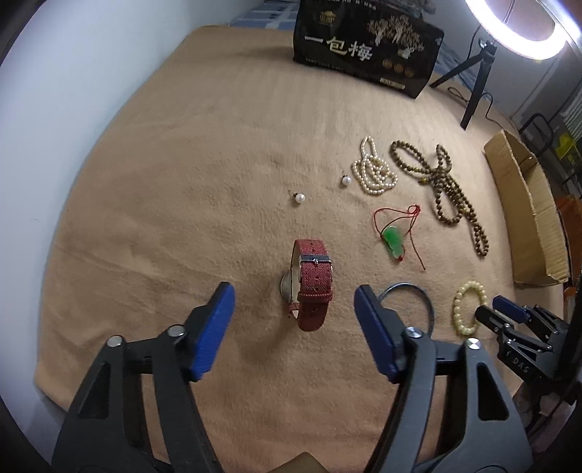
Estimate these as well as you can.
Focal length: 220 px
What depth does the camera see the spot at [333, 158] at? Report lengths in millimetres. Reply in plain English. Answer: Maybe 225 mm.
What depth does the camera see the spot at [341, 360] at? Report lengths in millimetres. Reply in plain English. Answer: Maybe 156 mm.
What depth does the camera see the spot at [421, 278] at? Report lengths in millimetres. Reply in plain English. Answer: Maybe 185 mm.
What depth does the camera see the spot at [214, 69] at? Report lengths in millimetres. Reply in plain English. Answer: Maybe 279 mm.
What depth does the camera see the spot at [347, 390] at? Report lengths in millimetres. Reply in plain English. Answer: Maybe 146 mm.
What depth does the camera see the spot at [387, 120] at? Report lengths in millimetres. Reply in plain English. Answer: Maybe 264 mm.
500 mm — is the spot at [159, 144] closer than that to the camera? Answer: Yes.
